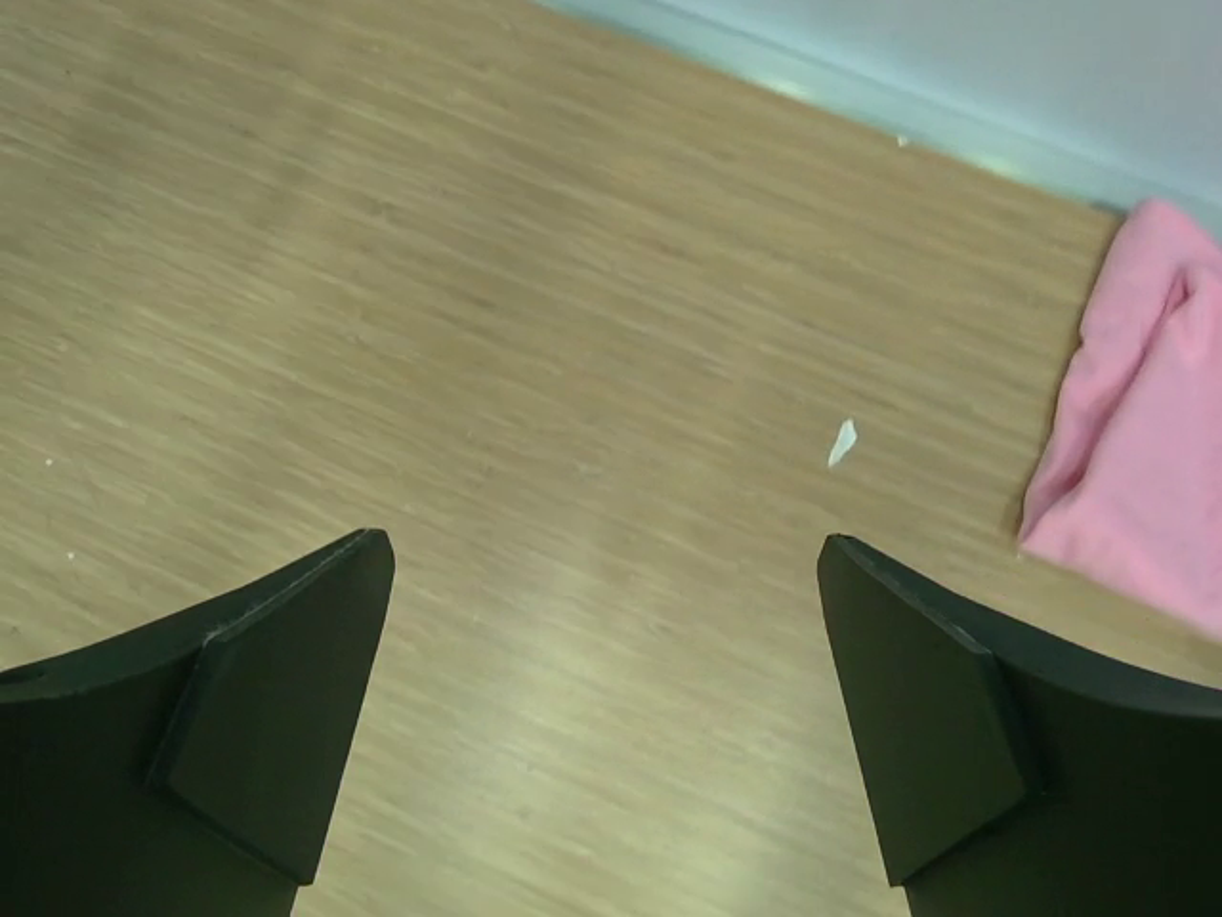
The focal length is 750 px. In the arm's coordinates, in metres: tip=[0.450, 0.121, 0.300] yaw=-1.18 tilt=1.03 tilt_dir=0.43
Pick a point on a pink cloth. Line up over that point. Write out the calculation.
Pink cloth: at (1121, 507)
Spot straight below the gripper: (634, 565)
Offset right in the picture ≈ 0.266 m
Offset up in the picture ≈ 0.033 m
Picture right, in the arm's axes = (cos(yaw), sin(yaw)) = (cos(-1.18), sin(-1.18)) = (0.381, -0.925)
Picture up, in the arm's axes = (-sin(yaw), cos(yaw)) = (0.925, 0.381)
Move = offset right · picture right + offset up · picture up = 0.266 · (0.381, -0.925) + 0.033 · (0.925, 0.381) = (0.132, -0.233) m
Target = tip + move = (0.450, 0.121) + (0.132, -0.233) = (0.582, -0.112) m
Length of the move = √(0.132² + (-0.233)²) = 0.268 m
Already lined up (within 0.02 m)? 0.268 ≥ 0.02, so no
